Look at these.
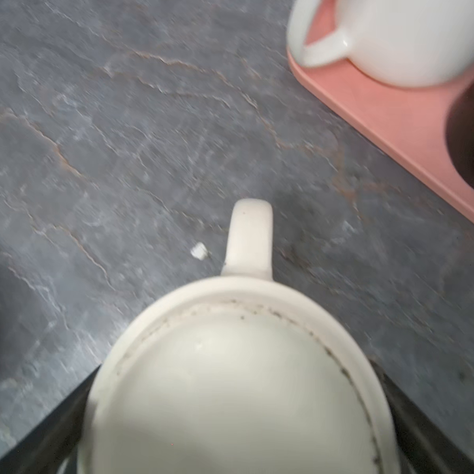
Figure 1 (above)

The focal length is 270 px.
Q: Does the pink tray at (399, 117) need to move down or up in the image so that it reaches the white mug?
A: Up
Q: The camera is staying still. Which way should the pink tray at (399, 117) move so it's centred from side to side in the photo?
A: Left
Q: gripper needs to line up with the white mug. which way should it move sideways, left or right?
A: Right
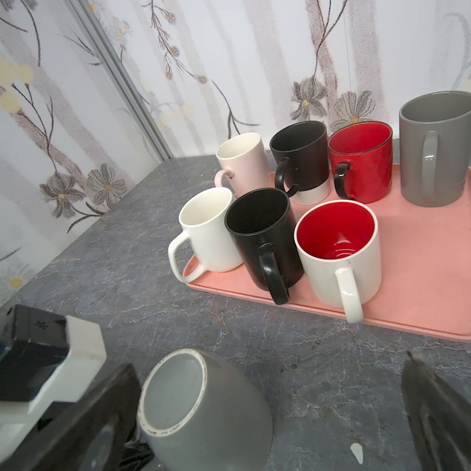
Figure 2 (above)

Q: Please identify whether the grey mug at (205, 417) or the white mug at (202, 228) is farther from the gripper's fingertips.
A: The white mug
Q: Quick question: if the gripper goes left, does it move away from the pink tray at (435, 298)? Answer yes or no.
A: Yes
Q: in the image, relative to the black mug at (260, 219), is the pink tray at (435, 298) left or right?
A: Right
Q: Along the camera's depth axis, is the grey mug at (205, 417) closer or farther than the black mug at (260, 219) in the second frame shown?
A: Closer
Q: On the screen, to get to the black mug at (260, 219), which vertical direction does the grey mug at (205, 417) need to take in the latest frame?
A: Up
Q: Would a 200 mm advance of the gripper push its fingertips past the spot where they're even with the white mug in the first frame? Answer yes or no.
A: Yes
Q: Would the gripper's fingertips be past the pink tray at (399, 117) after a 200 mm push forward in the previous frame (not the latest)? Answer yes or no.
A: Yes
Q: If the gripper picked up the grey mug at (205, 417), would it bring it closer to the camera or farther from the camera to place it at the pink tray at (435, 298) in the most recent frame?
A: Farther
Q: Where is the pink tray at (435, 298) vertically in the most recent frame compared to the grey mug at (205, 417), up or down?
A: Up
